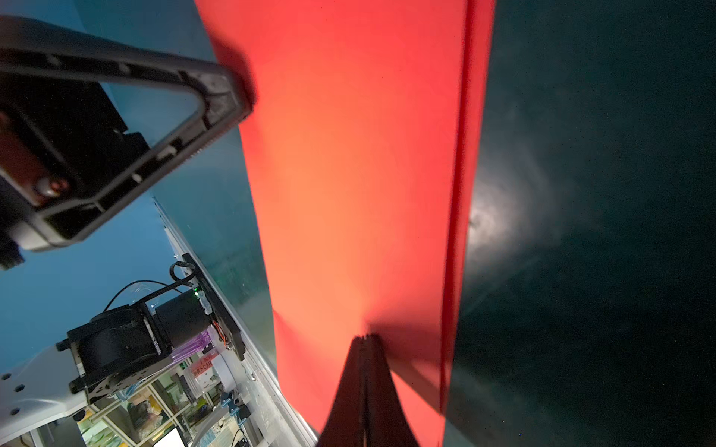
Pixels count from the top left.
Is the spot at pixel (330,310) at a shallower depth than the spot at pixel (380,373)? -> Nope.
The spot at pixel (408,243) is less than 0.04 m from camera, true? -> Nope.
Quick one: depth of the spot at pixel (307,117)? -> 0.073 m.
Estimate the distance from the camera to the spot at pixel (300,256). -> 0.108 m.
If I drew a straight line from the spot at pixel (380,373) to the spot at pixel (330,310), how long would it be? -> 0.038 m.
